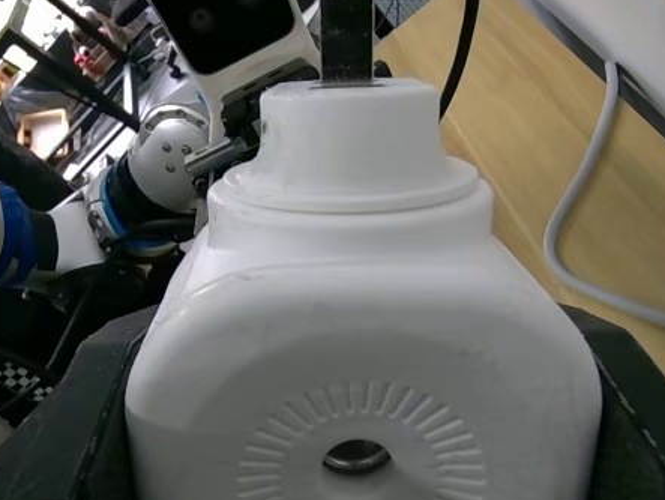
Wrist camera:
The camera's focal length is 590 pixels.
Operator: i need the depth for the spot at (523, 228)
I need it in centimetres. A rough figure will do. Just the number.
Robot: 41
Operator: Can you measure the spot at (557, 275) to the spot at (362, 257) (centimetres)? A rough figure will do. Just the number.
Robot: 33
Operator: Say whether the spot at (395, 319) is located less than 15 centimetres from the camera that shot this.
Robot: Yes.
